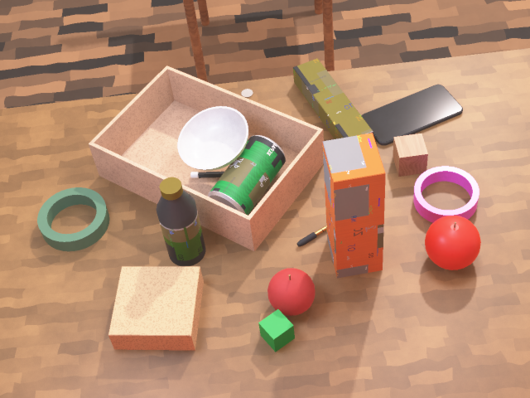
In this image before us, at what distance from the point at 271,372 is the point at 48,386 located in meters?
0.299

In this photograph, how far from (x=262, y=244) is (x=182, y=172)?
0.194 meters

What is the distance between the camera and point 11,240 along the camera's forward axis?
1361mm

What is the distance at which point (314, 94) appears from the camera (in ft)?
4.775

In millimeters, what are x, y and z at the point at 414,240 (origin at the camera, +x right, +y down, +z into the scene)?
(217, 61, 1297)

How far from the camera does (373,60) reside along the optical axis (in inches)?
110.29

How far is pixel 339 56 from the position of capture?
9.264 ft

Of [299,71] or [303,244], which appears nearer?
[303,244]

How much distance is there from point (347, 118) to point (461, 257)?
31.8 centimetres

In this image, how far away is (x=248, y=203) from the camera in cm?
130.7

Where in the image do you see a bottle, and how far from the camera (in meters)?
(180, 224), 1.225 meters

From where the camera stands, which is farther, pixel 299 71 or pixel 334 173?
pixel 299 71

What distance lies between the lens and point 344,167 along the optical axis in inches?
44.00

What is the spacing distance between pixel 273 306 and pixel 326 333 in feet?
0.265

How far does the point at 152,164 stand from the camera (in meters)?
1.431

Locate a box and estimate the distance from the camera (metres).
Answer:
[156,308], 1.213 metres

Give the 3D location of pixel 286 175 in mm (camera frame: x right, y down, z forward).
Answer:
(31, -34, 1299)

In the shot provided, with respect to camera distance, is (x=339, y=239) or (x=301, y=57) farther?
(x=301, y=57)

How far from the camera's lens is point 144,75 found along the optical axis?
2.846 metres
